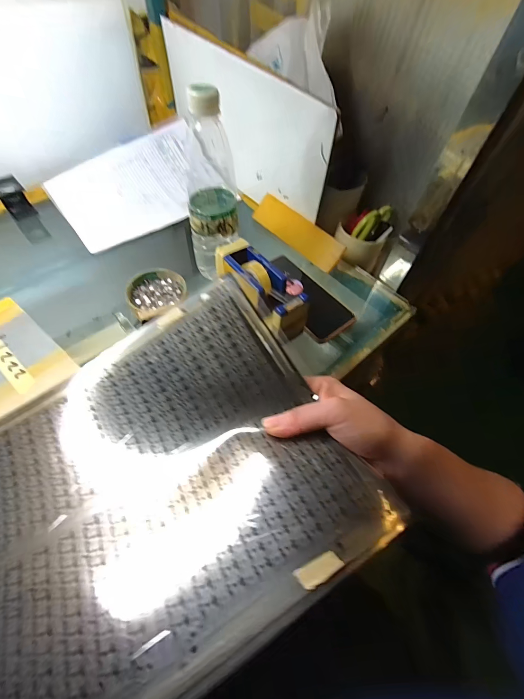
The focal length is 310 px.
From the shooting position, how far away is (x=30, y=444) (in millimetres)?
273

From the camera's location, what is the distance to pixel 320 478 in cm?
22.0

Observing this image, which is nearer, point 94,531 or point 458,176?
point 94,531

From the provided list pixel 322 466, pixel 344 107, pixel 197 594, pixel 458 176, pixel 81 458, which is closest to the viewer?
pixel 197 594

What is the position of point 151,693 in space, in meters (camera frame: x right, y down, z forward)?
(-0.059, 0.186, 0.166)

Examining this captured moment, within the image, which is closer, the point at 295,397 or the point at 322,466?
the point at 322,466

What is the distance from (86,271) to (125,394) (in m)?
0.603

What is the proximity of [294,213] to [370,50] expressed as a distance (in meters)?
0.240

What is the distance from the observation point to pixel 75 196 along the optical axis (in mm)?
562

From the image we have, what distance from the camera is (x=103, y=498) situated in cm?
24.1

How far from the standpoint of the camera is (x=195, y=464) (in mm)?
246

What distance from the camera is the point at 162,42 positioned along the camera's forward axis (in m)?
0.574

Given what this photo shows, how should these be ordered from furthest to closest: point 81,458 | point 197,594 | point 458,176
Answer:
point 458,176
point 81,458
point 197,594

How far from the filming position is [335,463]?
22.7 cm

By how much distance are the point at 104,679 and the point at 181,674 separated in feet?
0.153

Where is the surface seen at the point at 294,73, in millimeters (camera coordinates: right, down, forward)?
(51, -427, 476)

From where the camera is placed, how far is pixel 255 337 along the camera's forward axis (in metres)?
0.274

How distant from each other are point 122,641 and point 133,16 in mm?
857

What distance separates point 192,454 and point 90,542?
0.091 metres

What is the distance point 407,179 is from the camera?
469 mm

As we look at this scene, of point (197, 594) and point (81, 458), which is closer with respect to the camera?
point (197, 594)

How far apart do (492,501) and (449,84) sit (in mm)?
468

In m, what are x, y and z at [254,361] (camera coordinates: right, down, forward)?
(-0.006, 0.011, 0.271)
